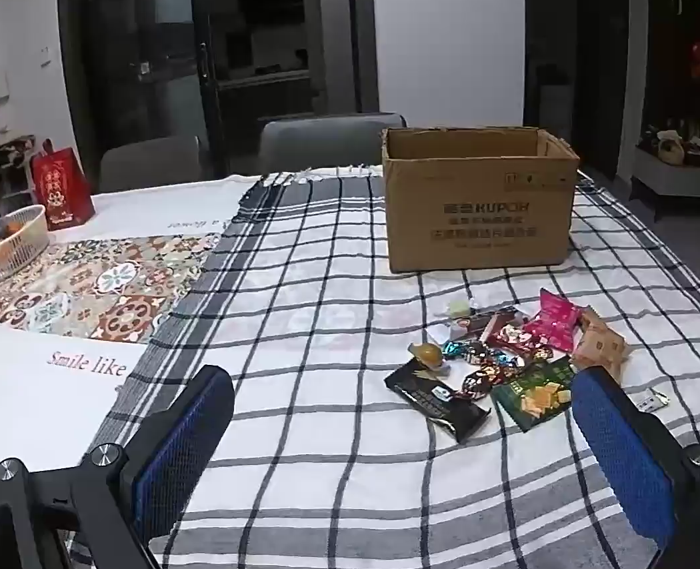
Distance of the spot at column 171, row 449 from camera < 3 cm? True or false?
False.
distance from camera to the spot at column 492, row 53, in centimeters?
133.5 cm.
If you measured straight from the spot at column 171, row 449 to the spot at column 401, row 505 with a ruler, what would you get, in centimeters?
23.6 cm.
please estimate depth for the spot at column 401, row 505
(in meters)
0.264 m.
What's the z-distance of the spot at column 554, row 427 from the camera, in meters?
0.295 m.
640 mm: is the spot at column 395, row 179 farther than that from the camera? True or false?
False.
